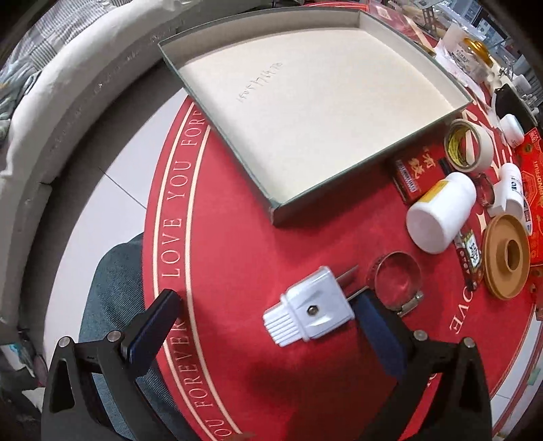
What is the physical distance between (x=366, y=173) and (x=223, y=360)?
0.129 meters

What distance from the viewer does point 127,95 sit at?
0.670 m

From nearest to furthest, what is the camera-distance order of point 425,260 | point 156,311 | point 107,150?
point 156,311 < point 425,260 < point 107,150

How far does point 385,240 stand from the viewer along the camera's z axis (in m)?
0.102

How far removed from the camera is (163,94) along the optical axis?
2.191ft

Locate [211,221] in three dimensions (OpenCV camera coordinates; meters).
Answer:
(-0.029, -0.006, 0.106)

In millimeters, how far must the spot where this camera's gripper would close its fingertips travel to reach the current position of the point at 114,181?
723

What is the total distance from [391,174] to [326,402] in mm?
139

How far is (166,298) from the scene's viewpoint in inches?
3.35

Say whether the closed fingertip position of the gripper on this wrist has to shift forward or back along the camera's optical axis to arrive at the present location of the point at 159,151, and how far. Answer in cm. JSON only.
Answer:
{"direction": "forward", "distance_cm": 47.3}

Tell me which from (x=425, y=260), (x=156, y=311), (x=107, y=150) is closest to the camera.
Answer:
(x=156, y=311)

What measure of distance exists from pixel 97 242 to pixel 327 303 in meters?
0.730

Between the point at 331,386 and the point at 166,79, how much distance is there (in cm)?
111.0

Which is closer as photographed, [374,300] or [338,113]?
[374,300]

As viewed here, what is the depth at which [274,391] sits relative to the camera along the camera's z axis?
0.082m

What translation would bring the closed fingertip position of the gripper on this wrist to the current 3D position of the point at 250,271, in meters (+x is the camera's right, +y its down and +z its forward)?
(-0.007, -0.015, -0.031)

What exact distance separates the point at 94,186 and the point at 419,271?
88.2 cm

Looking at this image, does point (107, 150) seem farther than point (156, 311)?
Yes

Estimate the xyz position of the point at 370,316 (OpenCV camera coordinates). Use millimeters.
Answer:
(47, 38, 80)

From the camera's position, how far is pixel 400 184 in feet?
0.347

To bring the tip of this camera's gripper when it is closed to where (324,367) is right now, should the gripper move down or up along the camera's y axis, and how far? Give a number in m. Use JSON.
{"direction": "down", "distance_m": 0.033}

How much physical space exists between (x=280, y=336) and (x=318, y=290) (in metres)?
0.027

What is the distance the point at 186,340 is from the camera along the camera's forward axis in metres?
0.089

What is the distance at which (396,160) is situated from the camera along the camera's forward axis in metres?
0.105

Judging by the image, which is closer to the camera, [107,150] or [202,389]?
[202,389]

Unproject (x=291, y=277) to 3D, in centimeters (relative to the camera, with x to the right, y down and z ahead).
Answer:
(1.2, 2.2, 9.8)

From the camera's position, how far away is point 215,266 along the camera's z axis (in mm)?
100
